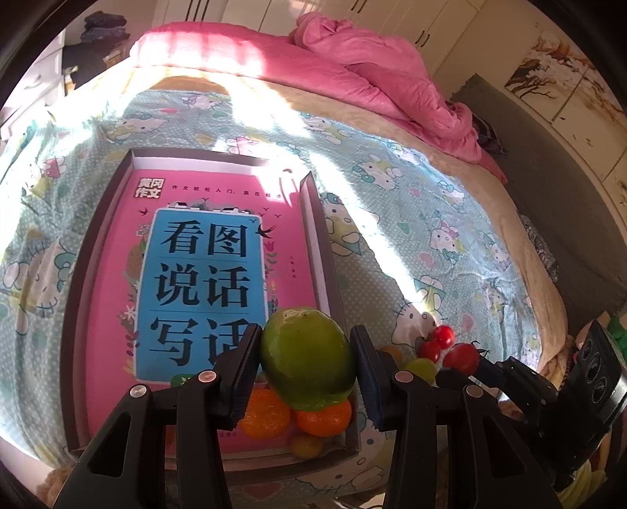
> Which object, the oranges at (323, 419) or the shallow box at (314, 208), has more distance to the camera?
shallow box
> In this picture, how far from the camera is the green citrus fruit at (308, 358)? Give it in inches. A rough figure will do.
4
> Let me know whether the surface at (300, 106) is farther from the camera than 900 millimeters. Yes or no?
no
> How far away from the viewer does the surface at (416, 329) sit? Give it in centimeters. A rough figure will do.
27
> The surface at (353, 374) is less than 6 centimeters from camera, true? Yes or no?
no
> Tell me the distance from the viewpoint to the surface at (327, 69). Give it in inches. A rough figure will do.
22
